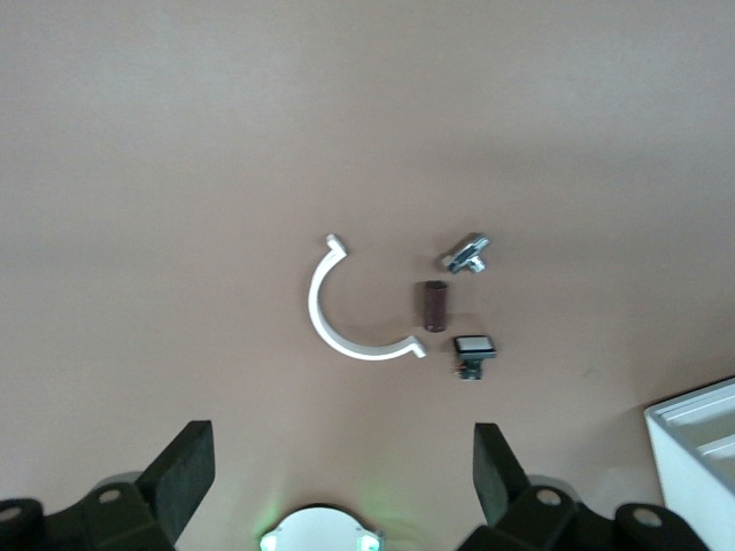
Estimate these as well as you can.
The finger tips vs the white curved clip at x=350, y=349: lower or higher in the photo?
lower

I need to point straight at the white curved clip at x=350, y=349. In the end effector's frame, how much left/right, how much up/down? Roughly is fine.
left by 2 cm and down by 7 cm

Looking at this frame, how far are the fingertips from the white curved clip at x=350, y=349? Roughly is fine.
42 cm

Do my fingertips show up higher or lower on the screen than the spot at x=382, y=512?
higher

